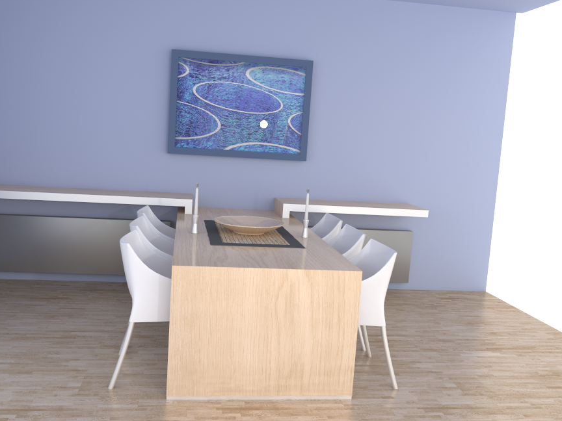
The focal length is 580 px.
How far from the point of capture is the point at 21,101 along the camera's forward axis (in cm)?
487

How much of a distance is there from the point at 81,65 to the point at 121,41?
1.30ft

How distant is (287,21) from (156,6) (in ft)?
3.78

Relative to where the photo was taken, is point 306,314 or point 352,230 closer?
point 306,314

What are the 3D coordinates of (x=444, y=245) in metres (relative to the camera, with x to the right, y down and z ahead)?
(1.59, 0.34, 5.68)

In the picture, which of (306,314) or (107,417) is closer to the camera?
(107,417)

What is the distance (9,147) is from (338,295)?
336cm

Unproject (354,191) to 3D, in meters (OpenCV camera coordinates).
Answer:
(0.69, -0.18, 5.45)

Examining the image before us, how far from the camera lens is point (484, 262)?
5774 millimetres

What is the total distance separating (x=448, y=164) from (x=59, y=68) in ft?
12.0

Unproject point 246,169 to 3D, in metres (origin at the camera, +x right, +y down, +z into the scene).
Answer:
(-0.32, -0.38, 5.26)

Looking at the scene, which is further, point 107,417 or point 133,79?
point 133,79

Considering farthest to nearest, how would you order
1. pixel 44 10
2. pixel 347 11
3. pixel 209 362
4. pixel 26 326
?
pixel 347 11, pixel 44 10, pixel 26 326, pixel 209 362

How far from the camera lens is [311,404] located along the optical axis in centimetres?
308

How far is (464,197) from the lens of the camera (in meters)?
5.64

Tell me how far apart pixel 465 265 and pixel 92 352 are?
12.2 ft

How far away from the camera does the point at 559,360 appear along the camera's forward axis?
4011mm

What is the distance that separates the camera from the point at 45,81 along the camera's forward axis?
4.88 m

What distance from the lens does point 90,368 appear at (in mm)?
3323

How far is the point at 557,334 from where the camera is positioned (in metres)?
4.60

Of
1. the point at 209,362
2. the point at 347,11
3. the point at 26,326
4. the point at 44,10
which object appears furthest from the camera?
the point at 347,11

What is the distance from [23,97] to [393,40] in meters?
3.33

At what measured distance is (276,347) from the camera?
307cm
